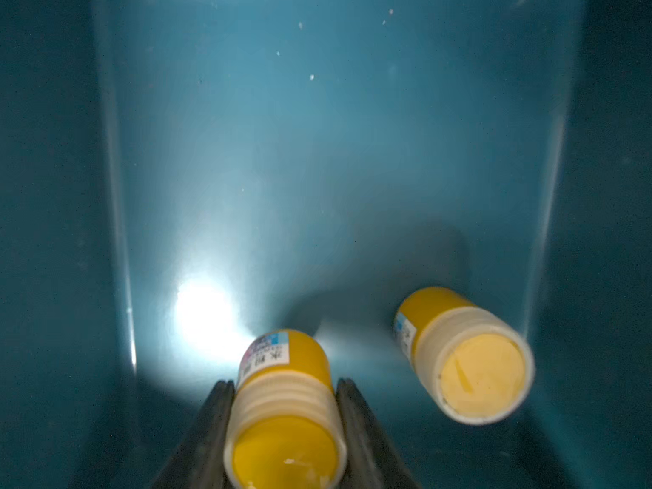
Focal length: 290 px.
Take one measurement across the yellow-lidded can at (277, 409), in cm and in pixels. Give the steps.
Physical size: about 3.0 cm
Edges: (232, 409), (337, 409)
Size in the image = 337 - 232 = 105 px
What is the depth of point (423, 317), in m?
0.105
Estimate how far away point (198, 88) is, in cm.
10.9
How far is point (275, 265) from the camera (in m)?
0.120
